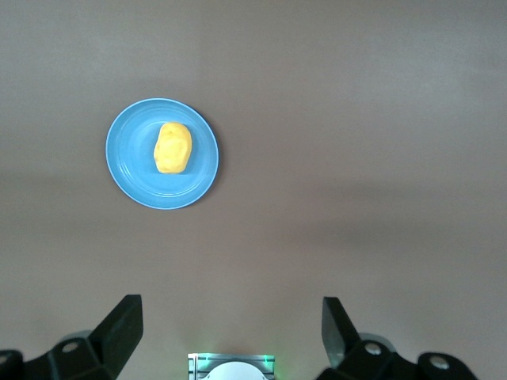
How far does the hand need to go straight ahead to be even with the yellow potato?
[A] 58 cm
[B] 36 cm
B

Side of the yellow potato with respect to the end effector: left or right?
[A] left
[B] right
A

